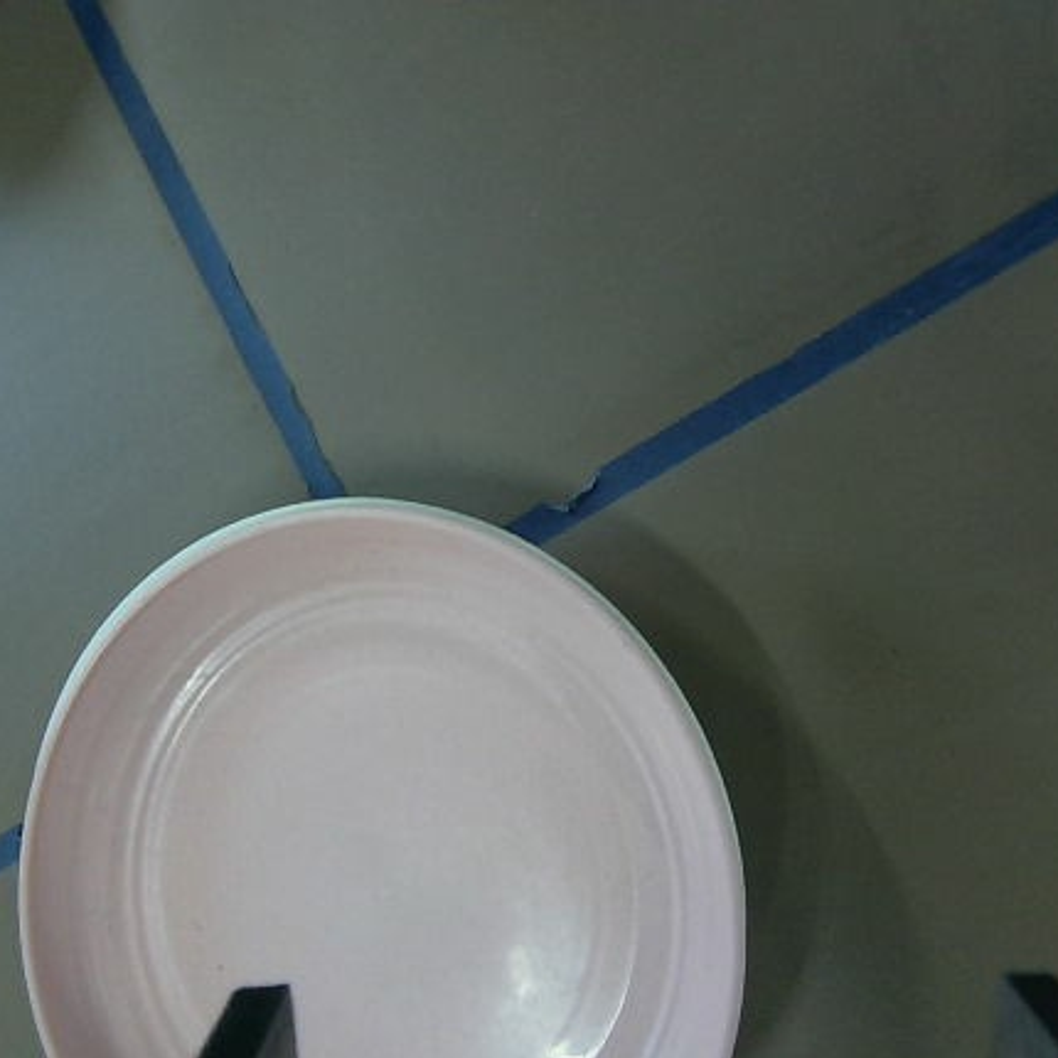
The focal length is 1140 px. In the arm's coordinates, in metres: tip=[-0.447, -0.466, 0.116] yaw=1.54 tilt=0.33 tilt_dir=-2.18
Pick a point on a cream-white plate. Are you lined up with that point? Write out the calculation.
Cream-white plate: at (362, 761)
Where the gripper would land: (738, 870)
Offset right in the picture: about -0.104 m
Offset up in the picture: about 0.024 m
Picture right, in the arm's axes = (cos(yaw), sin(yaw)) = (cos(1.54), sin(1.54)) = (0.031, 1.000)
Picture up, in the arm's axes = (-sin(yaw), cos(yaw)) = (-1.000, 0.031)
Move = offset right * picture right + offset up * picture up = -0.104 * (0.031, 1.000) + 0.024 * (-1.000, 0.031) = (-0.027, -0.103) m
Target = tip + move = (-0.447, -0.466) + (-0.027, -0.103) = (-0.474, -0.569) m
Length of the move = sqrt((-0.027)^2 + (-0.103)^2) = 0.106 m
Lined up (within 0.02 m)? 0.106 >= 0.02, so no
